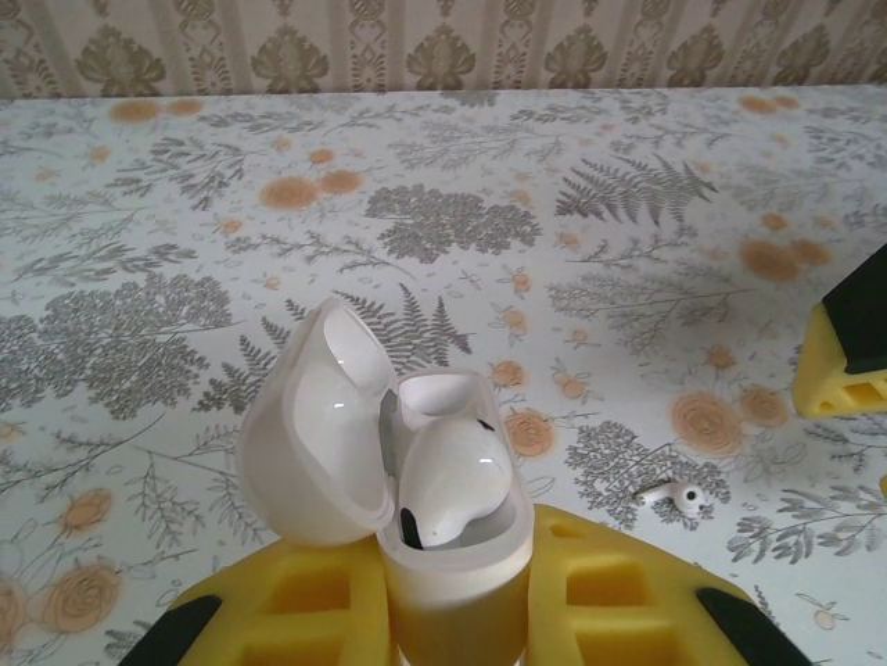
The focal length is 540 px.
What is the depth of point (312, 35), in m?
0.48
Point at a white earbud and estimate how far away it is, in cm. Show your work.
Location: (458, 465)
Edges: (455, 418), (455, 537)
Size in the image = 537 − 418 = 119 px
True size ≈ 1.5 cm
Distance = focal length × true size / size in the image = 540 × 1.5 / 119 = 6.8 cm
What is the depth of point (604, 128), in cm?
51.3
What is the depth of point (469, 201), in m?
0.42
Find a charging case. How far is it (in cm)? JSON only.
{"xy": [322, 450], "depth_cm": 6.5}
